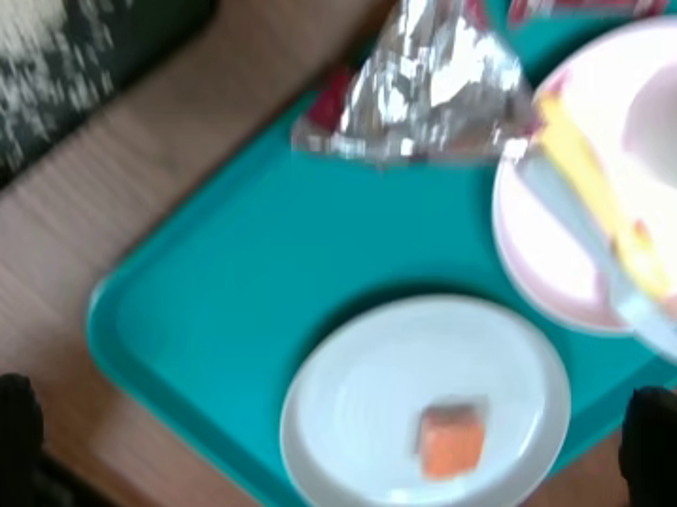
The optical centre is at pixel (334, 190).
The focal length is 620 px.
Q: Output the position of the foil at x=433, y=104 minus the position of the fingertips, along camera axes x right, y down, z forward, in millimetres.
A: [53, -78, 219]
Q: Determine the vector, in millimetres, from the camera's origin to the orange food square, with components along x right, y down, z forward.
A: [75, 148, 387]
